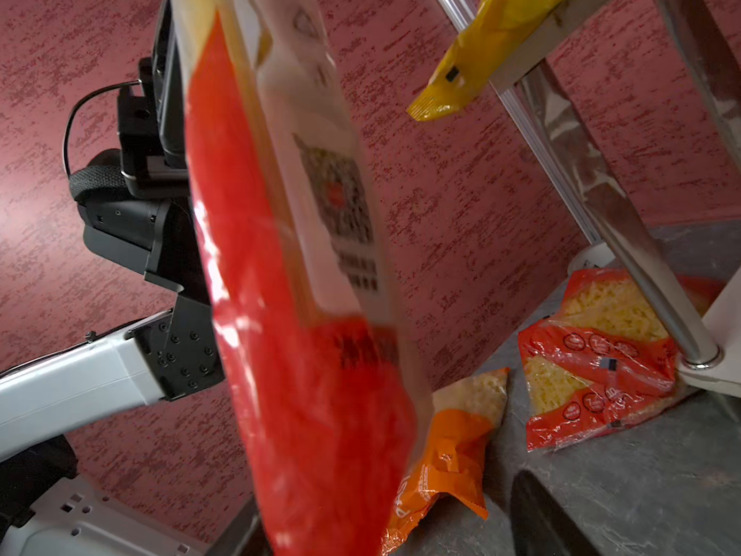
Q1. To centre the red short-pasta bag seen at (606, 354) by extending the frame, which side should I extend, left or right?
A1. right

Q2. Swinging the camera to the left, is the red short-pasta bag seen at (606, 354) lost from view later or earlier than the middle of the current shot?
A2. earlier

